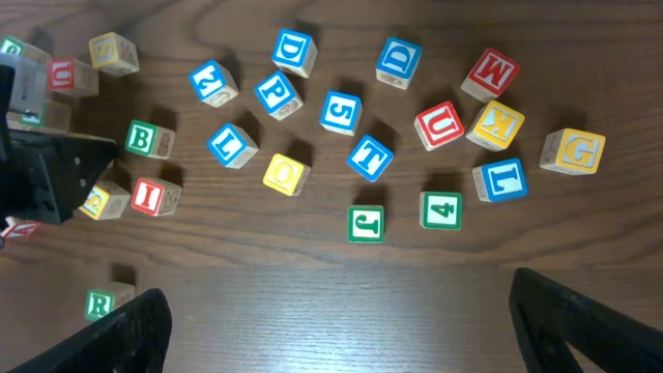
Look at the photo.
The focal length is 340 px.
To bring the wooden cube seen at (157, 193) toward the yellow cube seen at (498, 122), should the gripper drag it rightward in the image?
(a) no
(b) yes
b
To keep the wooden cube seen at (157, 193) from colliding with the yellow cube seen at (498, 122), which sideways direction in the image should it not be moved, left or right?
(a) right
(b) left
a
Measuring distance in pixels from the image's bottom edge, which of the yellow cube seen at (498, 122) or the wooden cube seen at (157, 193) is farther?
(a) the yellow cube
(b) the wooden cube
a
